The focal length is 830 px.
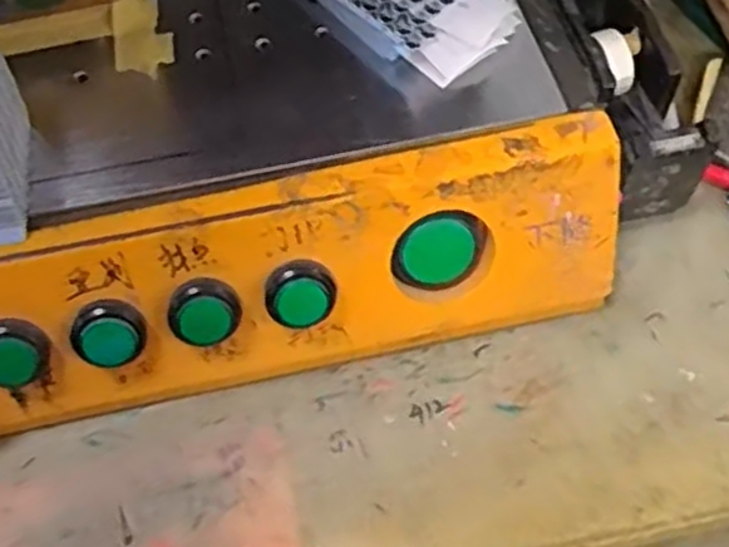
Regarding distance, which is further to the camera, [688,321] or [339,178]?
[688,321]

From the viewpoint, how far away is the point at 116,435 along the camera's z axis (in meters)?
0.40

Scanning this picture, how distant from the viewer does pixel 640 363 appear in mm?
415

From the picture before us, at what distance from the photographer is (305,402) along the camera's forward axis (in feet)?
1.33

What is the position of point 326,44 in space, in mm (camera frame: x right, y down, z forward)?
(-19, -114, 404)

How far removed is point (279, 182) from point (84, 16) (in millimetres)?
143

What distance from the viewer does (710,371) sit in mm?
415

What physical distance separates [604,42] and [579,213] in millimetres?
98

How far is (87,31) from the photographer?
15.94 inches

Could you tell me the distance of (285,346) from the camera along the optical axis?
0.39m

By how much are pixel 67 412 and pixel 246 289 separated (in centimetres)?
10.7

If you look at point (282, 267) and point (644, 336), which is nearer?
point (282, 267)

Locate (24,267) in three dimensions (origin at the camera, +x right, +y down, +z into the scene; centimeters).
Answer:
(-14.4, -0.2, 34.4)

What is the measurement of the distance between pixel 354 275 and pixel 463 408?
8.6 centimetres

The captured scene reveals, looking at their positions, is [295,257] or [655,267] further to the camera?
[655,267]

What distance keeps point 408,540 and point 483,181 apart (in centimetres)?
16.3

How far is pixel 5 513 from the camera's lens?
379 mm

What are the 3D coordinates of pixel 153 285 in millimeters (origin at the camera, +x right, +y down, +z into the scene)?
(-93, 5, 362)

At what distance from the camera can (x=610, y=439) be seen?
39.9cm

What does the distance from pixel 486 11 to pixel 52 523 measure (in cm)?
31.2

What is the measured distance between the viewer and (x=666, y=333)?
42.3 cm
